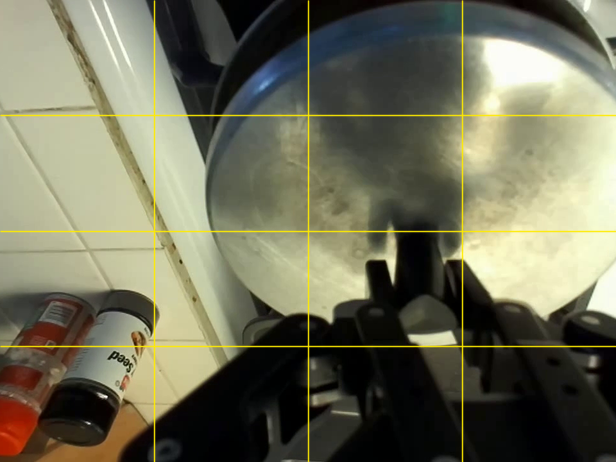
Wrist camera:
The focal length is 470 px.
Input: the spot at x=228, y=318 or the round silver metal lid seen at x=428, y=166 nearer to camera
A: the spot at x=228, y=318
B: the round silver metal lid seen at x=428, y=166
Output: B
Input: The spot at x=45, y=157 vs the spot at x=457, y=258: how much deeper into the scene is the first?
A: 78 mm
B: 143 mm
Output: B
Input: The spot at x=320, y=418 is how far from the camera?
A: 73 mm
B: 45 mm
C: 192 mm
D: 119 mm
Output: D
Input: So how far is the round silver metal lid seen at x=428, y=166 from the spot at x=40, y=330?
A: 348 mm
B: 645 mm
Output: A
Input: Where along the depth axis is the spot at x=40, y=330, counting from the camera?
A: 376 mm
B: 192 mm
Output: A
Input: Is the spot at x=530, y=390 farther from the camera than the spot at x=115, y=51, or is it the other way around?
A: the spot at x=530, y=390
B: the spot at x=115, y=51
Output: B
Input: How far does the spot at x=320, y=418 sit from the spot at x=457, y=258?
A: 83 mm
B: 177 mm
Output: A
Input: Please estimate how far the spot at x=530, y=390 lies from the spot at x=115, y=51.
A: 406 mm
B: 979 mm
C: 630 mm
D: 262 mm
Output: D
